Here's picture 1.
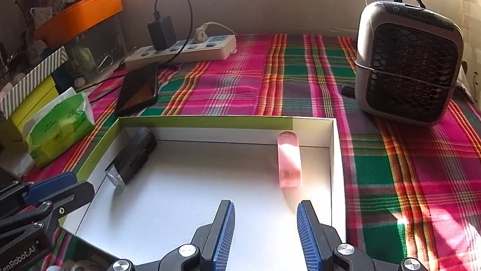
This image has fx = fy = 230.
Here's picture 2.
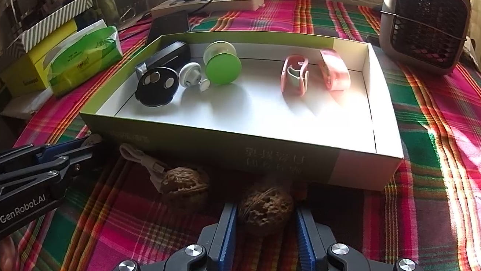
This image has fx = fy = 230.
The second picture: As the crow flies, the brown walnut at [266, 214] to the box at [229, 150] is 4.3cm.
